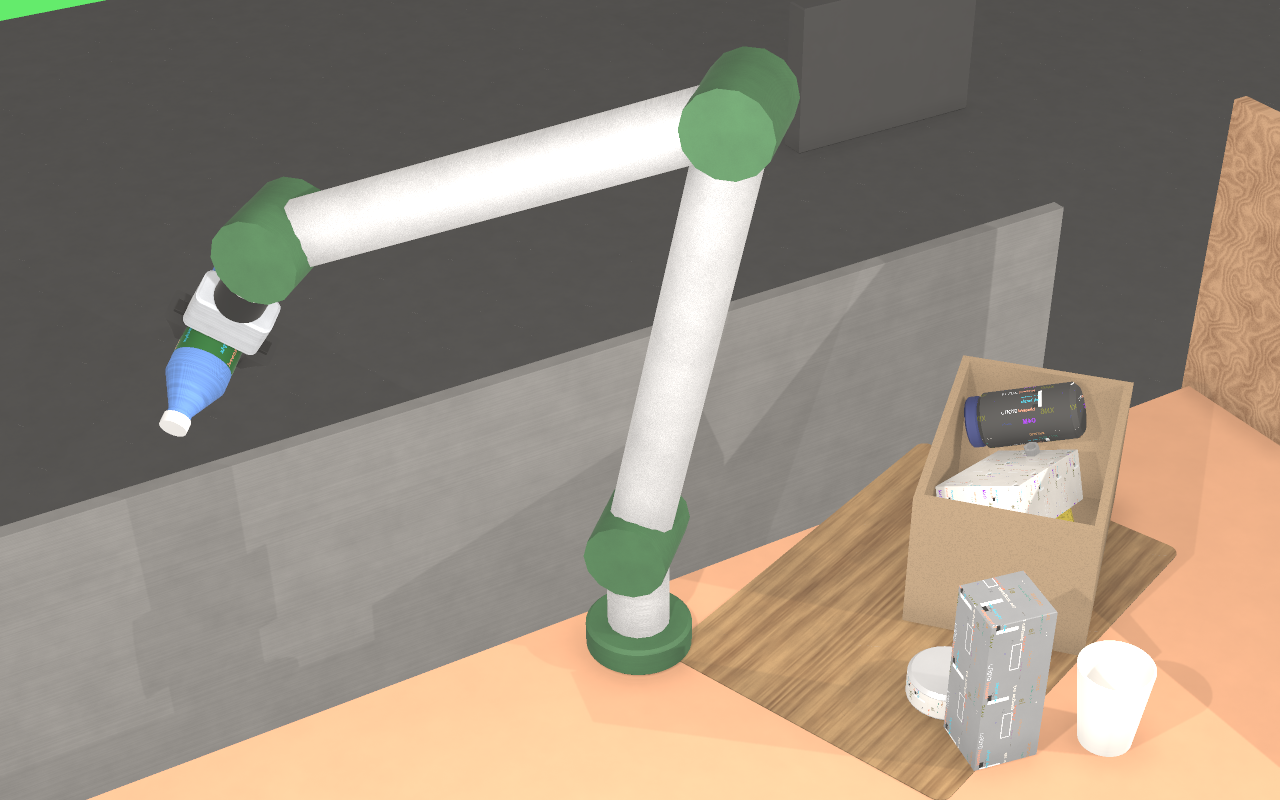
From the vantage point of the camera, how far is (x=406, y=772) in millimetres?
1855

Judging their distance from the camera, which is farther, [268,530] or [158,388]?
[158,388]

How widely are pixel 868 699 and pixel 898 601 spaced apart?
0.552ft

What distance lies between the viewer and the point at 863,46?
478.4 cm

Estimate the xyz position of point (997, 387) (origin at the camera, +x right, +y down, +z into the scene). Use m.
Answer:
(0.428, -0.015, 2.180)

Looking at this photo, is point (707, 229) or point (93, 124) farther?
point (93, 124)

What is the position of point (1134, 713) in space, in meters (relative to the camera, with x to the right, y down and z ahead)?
(0.495, 0.314, 1.823)

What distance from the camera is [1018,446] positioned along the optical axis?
7.266 ft

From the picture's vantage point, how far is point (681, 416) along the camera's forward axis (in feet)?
5.892

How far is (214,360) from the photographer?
193.1 centimetres

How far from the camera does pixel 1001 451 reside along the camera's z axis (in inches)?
85.33

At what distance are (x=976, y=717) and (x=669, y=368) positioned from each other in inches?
18.31

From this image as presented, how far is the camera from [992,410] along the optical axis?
6.962 feet

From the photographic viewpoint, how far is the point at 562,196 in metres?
1.670

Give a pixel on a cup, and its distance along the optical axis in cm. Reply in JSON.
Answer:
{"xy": [1112, 695], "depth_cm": 180.3}

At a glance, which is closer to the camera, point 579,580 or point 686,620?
point 686,620

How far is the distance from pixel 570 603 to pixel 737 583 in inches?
16.94

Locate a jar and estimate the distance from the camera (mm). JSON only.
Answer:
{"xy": [1025, 415], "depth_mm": 2105}

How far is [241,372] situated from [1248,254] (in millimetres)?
2373
